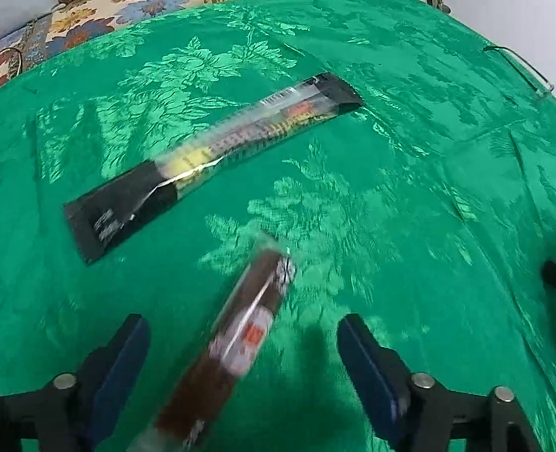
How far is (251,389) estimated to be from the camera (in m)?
0.12

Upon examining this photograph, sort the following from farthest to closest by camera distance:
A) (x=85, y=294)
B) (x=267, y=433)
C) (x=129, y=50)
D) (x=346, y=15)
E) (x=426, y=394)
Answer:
(x=346, y=15), (x=129, y=50), (x=85, y=294), (x=267, y=433), (x=426, y=394)

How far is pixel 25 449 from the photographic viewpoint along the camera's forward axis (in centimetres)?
8.2

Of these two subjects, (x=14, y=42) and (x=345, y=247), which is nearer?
(x=345, y=247)

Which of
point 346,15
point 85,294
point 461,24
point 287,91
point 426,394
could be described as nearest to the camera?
point 426,394

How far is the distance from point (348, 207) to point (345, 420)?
0.11 metres

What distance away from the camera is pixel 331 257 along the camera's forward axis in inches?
6.14

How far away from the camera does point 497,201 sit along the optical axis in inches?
7.41

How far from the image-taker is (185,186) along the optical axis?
6.44 inches

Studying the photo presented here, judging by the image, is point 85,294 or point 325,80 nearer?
point 85,294

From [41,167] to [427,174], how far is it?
10.78 inches

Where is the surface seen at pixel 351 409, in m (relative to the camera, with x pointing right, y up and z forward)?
(0.035, -0.081, 0.118)

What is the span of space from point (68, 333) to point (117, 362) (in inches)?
2.98

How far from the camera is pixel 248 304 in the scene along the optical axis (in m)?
0.12

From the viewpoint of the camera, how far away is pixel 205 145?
0.563 feet

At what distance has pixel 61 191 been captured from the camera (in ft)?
0.53

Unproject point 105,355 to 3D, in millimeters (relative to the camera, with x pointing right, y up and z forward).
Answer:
(-50, -38, 75)

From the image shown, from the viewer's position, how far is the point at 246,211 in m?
0.17

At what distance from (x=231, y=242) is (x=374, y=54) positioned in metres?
0.26

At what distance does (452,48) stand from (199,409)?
50.1 centimetres

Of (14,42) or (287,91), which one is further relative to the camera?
(14,42)

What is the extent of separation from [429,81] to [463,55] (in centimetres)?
16.3

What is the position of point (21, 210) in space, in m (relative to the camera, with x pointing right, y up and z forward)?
(-0.169, 0.012, 0.153)
